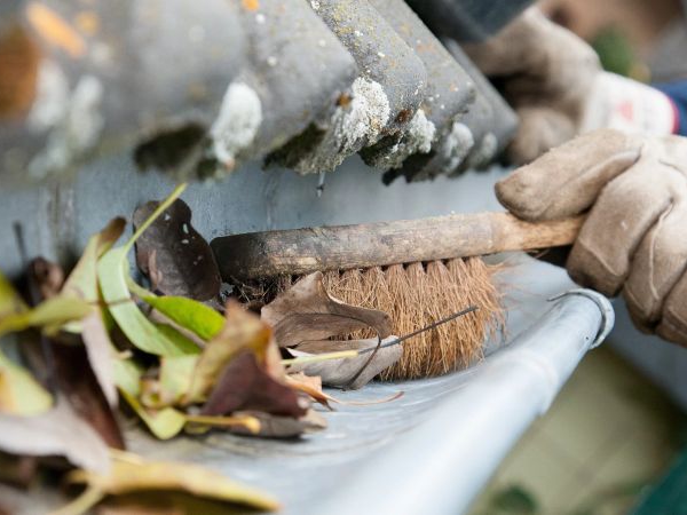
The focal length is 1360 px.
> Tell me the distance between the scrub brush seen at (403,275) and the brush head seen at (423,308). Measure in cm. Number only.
2.3
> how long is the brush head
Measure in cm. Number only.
14.8
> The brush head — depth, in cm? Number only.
78.6
